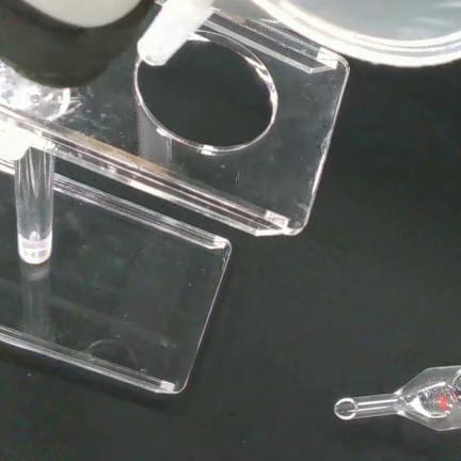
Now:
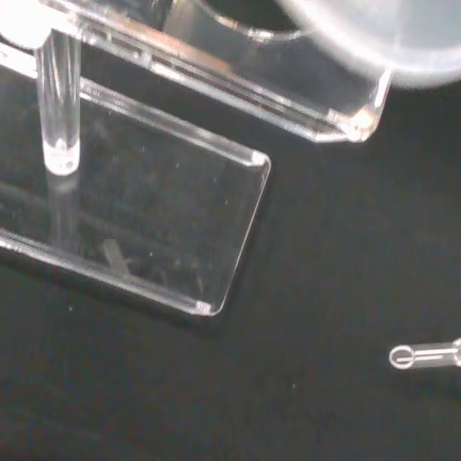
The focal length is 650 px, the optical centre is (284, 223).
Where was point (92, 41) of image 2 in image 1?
[65, 156]
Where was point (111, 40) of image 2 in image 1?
[81, 156]
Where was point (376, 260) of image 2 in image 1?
[324, 323]
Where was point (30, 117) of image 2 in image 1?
[6, 213]
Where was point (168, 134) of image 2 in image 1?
[131, 221]
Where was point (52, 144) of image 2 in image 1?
[26, 236]
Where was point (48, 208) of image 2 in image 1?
[24, 293]
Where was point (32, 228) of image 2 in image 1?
[9, 312]
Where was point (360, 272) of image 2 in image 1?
[310, 335]
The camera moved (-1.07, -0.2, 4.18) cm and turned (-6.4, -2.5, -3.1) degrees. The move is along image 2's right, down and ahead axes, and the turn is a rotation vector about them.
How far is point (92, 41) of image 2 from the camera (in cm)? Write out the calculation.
Match in image 1: (65, 156)
Lens distortion: small
With the camera's turn undone = (65, 156) rotated by (6.4, 2.5, 3.1) degrees = (98, 72)
Shift in y = 72 - 41 = 31 px
Pixels from centre = 72 - 223 = -151 px
Depth = (focal length × move down - pixels from centre × move ahead) / shift = (650 × (-0.2) - (-151) × 4.18) / 31 = (-130 - (-631.18)) / 31 = 501.18 / 31 = 16.2 cm
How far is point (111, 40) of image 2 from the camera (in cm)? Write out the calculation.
Match in image 1: (81, 156)
Lens distortion: small
With the camera's turn undone = (81, 156) rotated by (6.4, 2.5, 3.1) degrees = (114, 73)
Shift in y = 73 - 40 = 33 px
Pixels from centre = 73 - 223 = -150 px
Depth = (focal length × move down - pixels from centre × move ahead) / shift = (650 × (-0.2) - (-150) × 4.18) / 33 = (-130 - (-627)) / 33 = 497 / 33 = 15.1 cm
